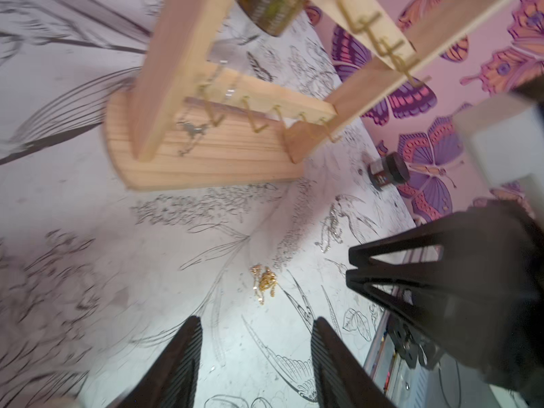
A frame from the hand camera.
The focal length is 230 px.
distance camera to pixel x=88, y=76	190 millimeters
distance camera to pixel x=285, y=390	224 millimeters
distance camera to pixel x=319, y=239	337 millimeters
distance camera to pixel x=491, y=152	97 millimeters
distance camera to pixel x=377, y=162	532 millimeters
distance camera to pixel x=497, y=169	99 millimeters
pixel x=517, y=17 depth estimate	465 millimeters
